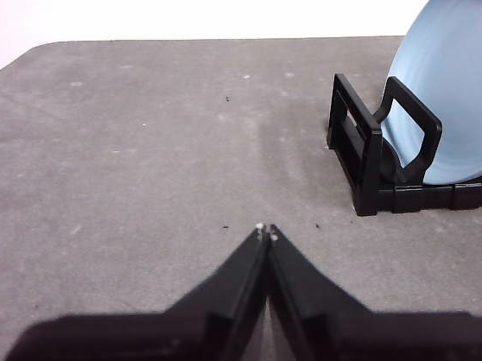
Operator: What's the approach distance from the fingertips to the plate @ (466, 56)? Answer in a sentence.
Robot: Ignoring sideways offset, the plate @ (466, 56) is ahead of the fingertips along the approach axis by 0.245 m.
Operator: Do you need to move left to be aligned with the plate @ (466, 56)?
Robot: No.
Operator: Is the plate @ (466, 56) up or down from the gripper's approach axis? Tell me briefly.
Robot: It's up.
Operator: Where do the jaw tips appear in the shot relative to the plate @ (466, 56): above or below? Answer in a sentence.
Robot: In the shot, the jaw tips are below the plate @ (466, 56).
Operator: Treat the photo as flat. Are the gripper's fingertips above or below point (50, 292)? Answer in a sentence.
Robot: In the photo, the gripper's fingertips are above point (50, 292).
